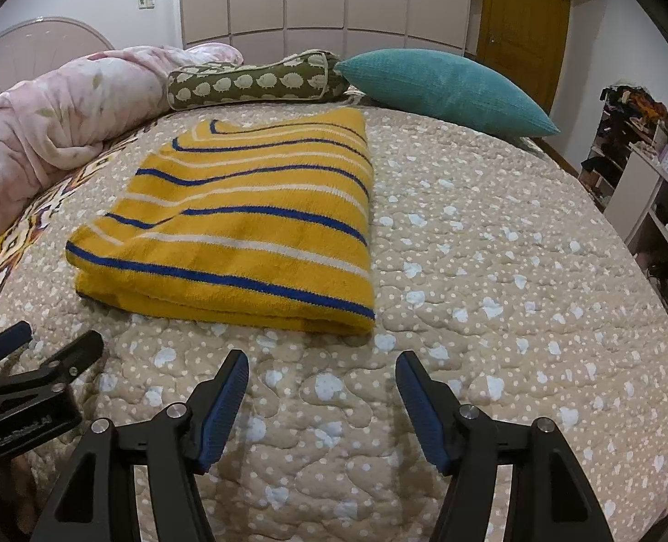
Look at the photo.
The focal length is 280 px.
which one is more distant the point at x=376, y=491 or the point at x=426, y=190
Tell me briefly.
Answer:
My answer is the point at x=426, y=190.
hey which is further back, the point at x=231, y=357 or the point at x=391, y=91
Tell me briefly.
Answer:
The point at x=391, y=91 is deeper.
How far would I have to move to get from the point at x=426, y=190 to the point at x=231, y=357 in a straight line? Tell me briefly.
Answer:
roughly 24.7 cm
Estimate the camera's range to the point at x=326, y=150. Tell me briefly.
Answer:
Around 19.0 cm.
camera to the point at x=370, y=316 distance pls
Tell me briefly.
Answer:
Roughly 14.2 cm from the viewpoint.
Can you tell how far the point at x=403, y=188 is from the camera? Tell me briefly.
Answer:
Roughly 26.8 cm.
